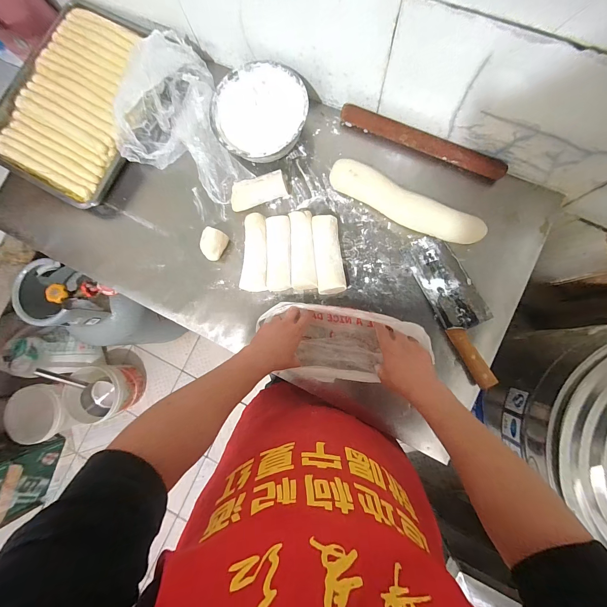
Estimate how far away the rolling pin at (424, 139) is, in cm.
60.0
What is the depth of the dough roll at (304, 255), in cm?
61.4
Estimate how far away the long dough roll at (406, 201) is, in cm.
58.7
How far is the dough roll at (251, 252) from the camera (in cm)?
62.4
